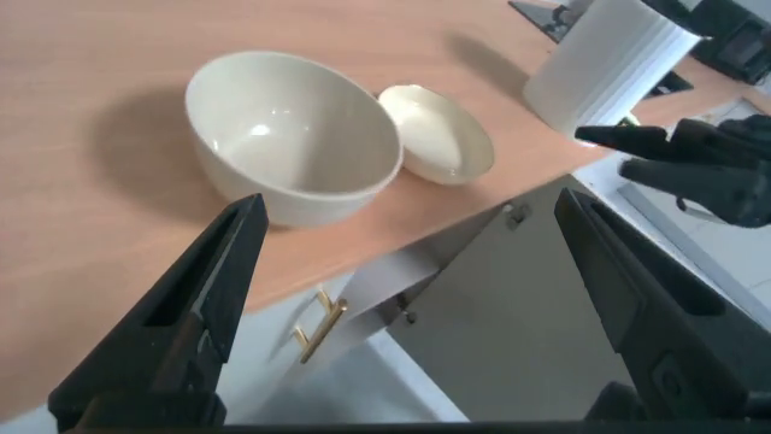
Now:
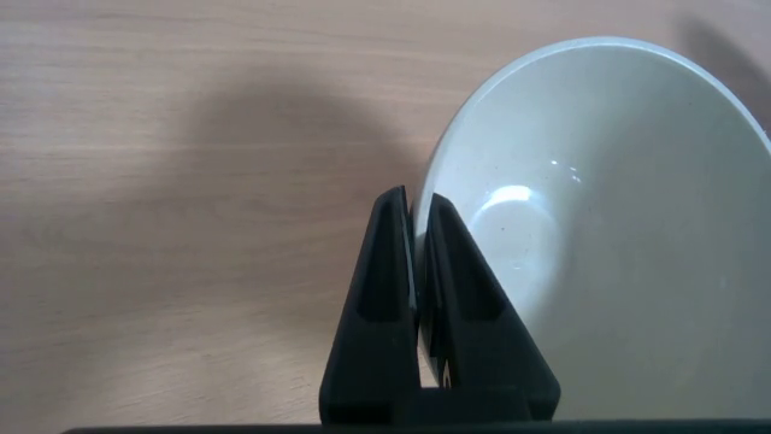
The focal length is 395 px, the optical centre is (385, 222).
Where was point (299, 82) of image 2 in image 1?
[164, 93]
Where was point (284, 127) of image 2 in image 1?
[159, 125]
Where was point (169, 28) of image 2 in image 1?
[35, 62]
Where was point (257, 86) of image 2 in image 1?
[128, 98]
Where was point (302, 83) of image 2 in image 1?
[167, 93]
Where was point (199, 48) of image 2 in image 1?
[68, 75]
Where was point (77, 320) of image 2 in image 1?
[5, 282]
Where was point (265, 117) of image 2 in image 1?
[141, 120]
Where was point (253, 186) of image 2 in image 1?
[143, 168]
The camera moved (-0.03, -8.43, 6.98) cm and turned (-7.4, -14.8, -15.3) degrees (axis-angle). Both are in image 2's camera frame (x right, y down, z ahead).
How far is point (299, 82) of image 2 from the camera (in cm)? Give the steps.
Match in image 1: (164, 93)
Lens distortion: small
Without the rotation = (164, 93) rotated by (7.4, 14.8, 15.3) degrees = (319, 9)
Parallax in y = 9 − 82 = -73 px
Pixels from centre = 9 − 222 = -213 px
Depth = (focal length × move down − pixels from centre × move ahead) ÷ parallax = (395 × (-8.43) − (-213) × 6.98) ÷ (-73) = (-3329.85 − (-1486.74)) ÷ (-73) = -1843.11 ÷ (-73) = 25.2 cm
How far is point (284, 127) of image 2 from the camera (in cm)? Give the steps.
Match in image 1: (159, 125)
Lens distortion: small
Without the rotation = (159, 125) rotated by (7.4, 14.8, 15.3) degrees = (308, 40)
Parallax in y = 40 − 127 = -87 px
Pixels from centre = 40 − 222 = -182 px
Depth = (focal length × move down − pixels from centre × move ahead) ÷ parallax = (395 × (-8.43) − (-182) × 6.98) ÷ (-87) = (-3329.85 − (-1270.36)) ÷ (-87) = -2059.49 ÷ (-87) = 23.7 cm
